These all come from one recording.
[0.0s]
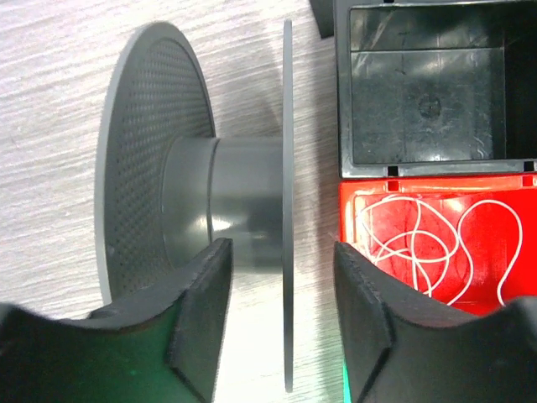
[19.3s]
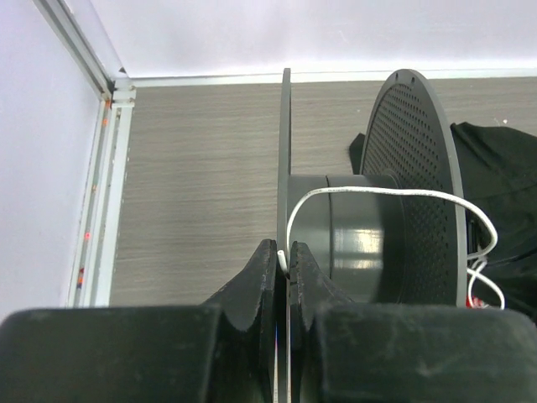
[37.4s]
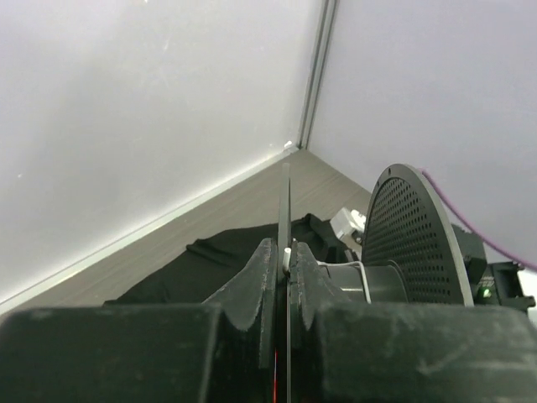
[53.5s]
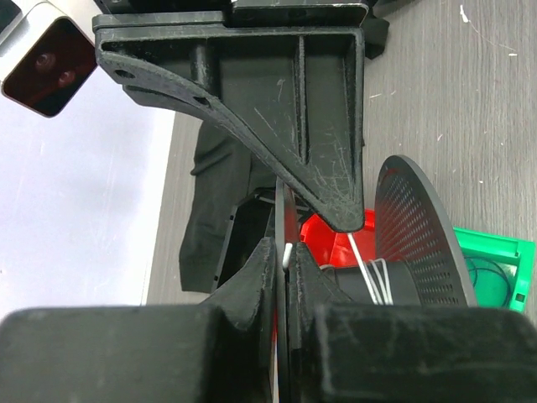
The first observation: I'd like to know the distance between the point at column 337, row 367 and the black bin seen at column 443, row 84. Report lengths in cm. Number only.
26.5

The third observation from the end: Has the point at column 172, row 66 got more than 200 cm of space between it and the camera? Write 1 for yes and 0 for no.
0

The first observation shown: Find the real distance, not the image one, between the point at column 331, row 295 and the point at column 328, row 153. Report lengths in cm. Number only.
12.5

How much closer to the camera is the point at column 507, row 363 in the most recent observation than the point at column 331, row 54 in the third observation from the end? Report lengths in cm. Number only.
66.3

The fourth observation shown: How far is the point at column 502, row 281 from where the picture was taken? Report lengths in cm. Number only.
37.9

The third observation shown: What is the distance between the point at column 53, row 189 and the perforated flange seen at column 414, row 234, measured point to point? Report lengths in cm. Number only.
64.6

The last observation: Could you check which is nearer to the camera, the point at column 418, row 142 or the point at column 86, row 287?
point at column 418, row 142

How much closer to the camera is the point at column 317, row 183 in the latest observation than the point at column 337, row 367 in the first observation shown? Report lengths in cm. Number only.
17.4

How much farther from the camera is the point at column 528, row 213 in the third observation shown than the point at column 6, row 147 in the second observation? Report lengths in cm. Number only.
25.1

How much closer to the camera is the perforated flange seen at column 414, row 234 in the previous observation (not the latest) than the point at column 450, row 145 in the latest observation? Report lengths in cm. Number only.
28.0

